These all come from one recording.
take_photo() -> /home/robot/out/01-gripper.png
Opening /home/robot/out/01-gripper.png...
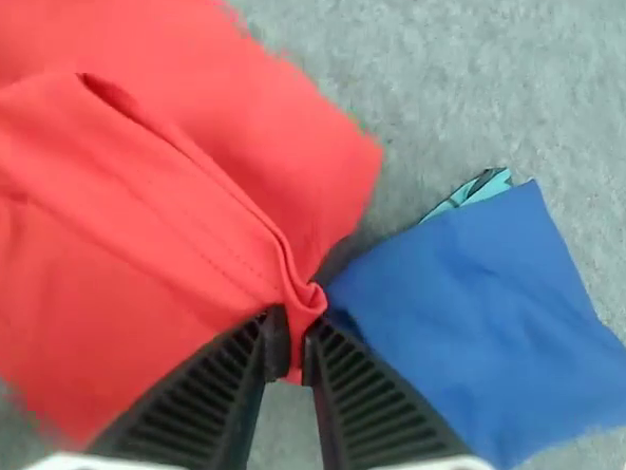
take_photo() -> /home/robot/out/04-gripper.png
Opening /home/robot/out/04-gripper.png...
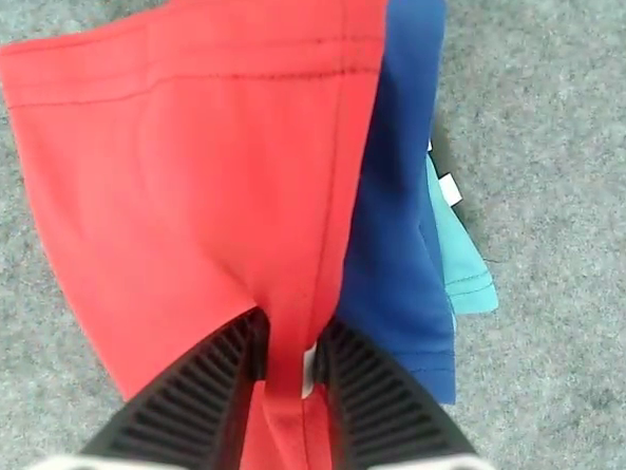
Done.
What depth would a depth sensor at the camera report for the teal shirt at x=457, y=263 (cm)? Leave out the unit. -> 21.5
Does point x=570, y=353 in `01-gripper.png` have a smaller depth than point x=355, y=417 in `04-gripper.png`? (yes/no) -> no
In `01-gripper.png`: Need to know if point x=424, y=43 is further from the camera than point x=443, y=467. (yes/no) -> yes
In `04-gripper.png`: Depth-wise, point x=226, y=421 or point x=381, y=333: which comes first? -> point x=226, y=421
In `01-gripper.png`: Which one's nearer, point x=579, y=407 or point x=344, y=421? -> point x=344, y=421
